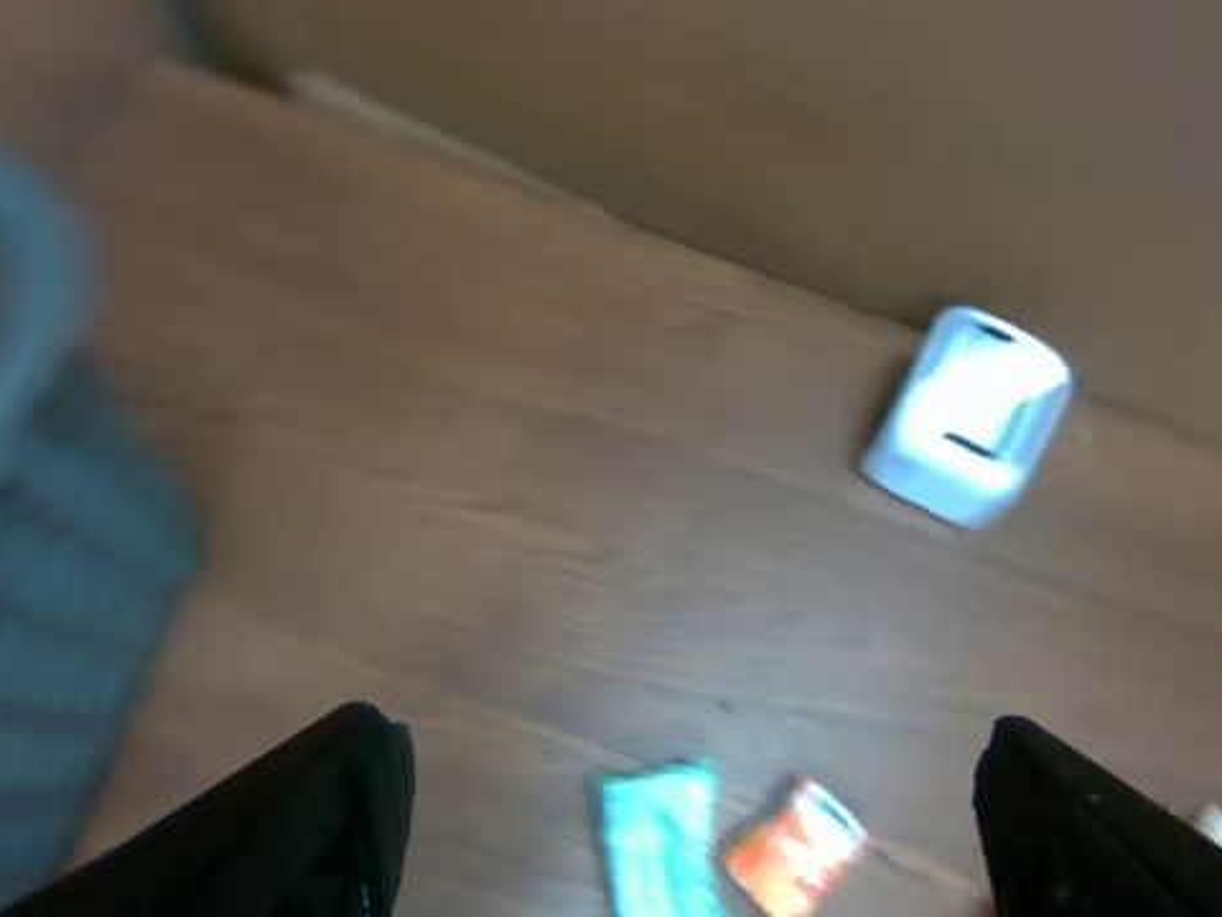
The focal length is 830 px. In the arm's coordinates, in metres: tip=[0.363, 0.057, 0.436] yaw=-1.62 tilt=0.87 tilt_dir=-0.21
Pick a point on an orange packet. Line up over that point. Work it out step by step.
Orange packet: at (790, 857)
Where the gripper would land: (544, 793)
Gap right in the picture ~ 0.143 m
Gap up in the picture ~ -0.034 m
Picture right, in the arm's axes = (cos(yaw), sin(yaw)) = (cos(-1.62), sin(-1.62)) = (-0.049, -0.999)
Picture up, in the arm's axes = (-sin(yaw), cos(yaw)) = (0.999, -0.049)
Move = gap right * picture right + gap up * picture up = 0.143 * (-0.049, -0.999) + (-0.034) * (0.999, -0.049) = (-0.041, -0.141) m
Goal = tip + move = (0.363, 0.057) + (-0.041, -0.141) = (0.322, -0.084) m
Distance to move = sqrt((-0.041)**2 + (-0.141)**2) = 0.147 m
Lined up before the move (within 0.02 m)? 0.147 >= 0.02, so no
